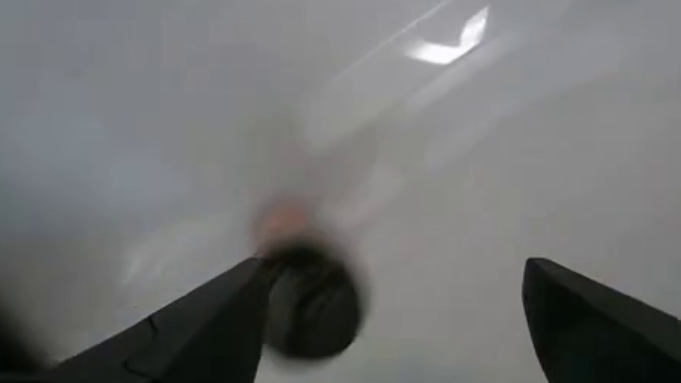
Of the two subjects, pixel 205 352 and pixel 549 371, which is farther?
pixel 549 371

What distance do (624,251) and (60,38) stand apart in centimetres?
34.3

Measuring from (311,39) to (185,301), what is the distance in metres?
0.203

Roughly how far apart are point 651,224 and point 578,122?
0.281 feet

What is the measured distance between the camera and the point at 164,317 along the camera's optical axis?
0.076 m

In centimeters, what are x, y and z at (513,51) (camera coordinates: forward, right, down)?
(27.4, 9.9, -8.0)

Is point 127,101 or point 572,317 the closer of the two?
point 572,317

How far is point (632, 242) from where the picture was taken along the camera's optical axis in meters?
0.301

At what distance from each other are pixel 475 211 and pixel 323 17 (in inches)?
5.45

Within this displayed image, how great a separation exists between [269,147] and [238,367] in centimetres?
18.7

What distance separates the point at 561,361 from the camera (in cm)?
8.9

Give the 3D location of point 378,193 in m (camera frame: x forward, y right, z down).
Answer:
(0.275, 0.021, 0.001)

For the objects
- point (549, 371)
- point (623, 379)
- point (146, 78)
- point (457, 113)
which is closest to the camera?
point (623, 379)

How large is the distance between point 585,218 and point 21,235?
0.318 metres

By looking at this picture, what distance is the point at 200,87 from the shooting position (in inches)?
10.05

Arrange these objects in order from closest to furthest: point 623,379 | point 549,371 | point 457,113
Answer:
point 623,379 < point 549,371 < point 457,113

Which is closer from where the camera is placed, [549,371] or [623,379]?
[623,379]

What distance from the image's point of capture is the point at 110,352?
0.065 meters

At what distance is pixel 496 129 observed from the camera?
27.9cm

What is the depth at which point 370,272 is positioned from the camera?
28.1cm

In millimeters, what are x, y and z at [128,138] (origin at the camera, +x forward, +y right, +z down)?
(254, -109, -27)

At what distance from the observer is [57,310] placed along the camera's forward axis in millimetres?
261

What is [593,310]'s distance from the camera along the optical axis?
0.257 ft
